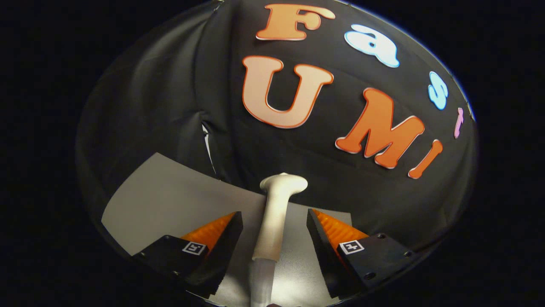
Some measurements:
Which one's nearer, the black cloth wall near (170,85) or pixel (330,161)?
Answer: the black cloth wall near (170,85)
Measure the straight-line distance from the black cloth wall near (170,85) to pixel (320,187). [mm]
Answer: 918 mm
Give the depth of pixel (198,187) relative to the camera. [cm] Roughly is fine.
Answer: 24 cm
